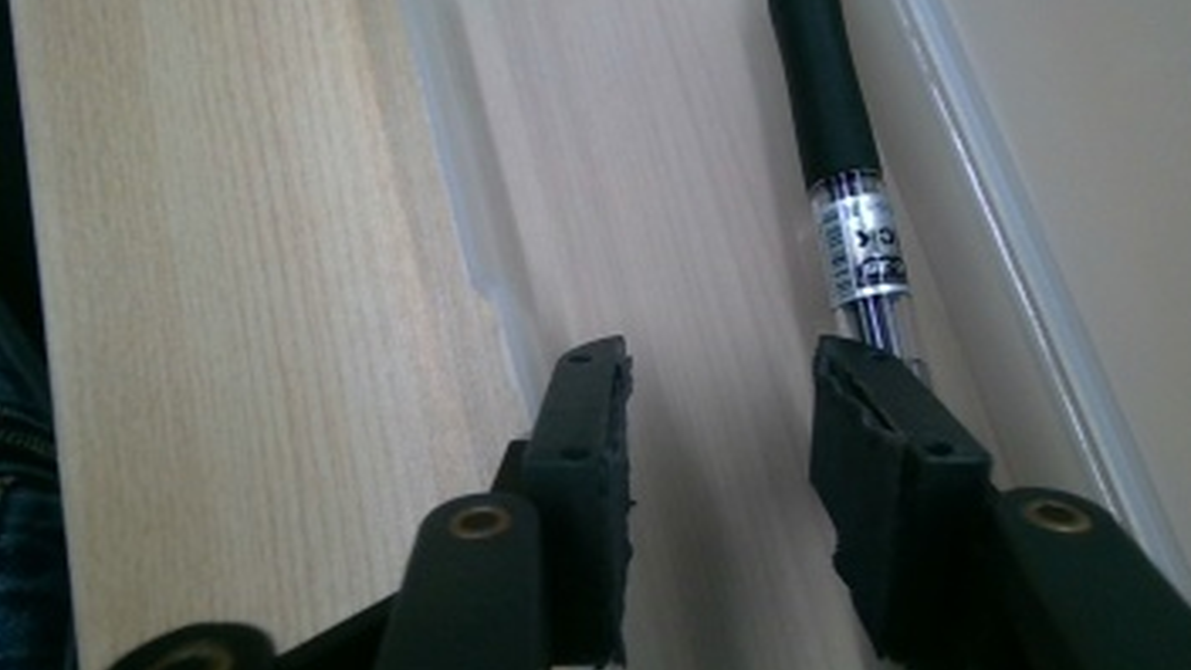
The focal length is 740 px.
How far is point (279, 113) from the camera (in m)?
0.125
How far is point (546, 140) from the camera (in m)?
0.124
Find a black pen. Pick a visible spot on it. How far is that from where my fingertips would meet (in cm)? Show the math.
Where the fingertips would meet: at (716, 387), depth ≈ 11.2 cm
Black pen: at (867, 275), depth ≈ 10.7 cm
Forward = object depth - fingertip depth = 10.7 - 11.2 = -0.5 cm
Right of the fingertips ≈ 2.2 cm
Down from the fingertips ≈ -1.7 cm
Total distance = √(forward² + right² + down²) = √((-0.5)² + 2.2² + (-1.7)²) = 2.8 cm
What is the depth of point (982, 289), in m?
0.119
